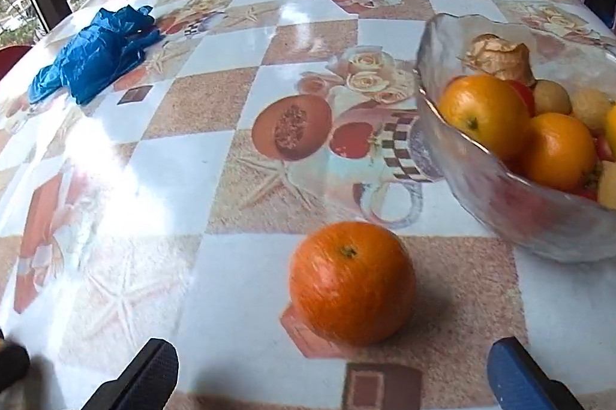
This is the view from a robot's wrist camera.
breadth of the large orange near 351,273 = 3.7 cm
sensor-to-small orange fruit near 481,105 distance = 10.7 cm
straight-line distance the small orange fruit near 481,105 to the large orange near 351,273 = 6.8 cm
